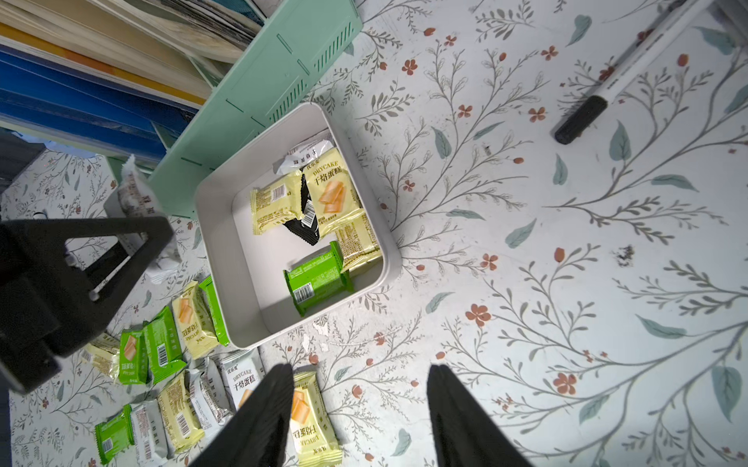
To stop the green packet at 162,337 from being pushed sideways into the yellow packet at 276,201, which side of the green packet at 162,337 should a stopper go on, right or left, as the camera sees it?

Right.

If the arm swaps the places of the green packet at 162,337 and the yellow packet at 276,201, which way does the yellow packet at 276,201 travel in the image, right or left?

Left.

